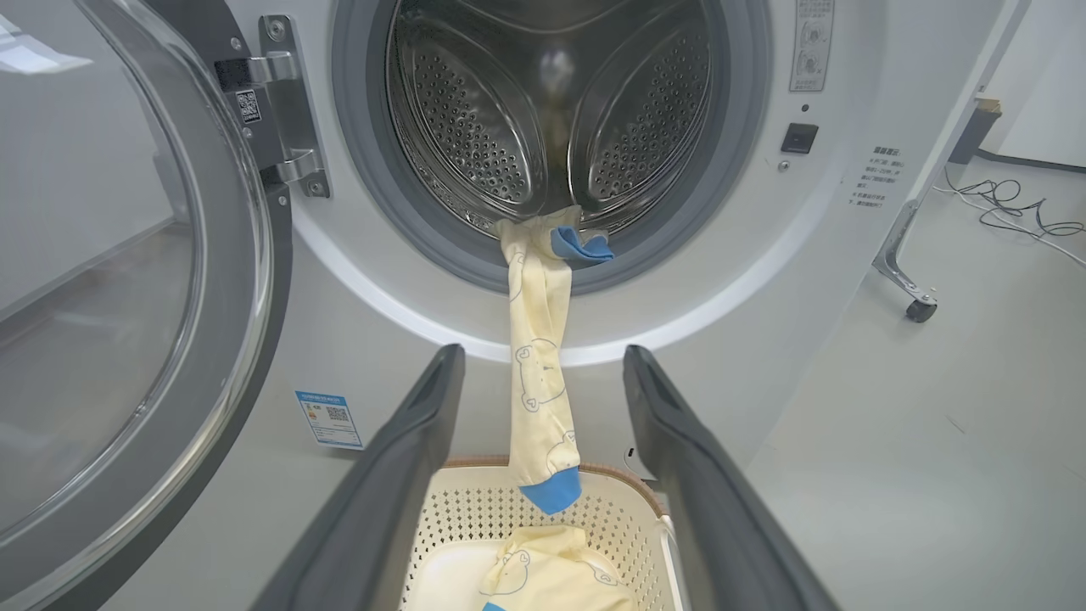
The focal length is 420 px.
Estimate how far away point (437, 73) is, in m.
0.34
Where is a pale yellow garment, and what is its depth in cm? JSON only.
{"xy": [545, 455], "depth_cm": 40.8}
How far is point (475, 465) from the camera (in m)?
0.44
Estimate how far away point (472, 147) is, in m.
0.37
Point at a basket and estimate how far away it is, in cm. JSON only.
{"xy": [477, 506], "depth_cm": 45.6}
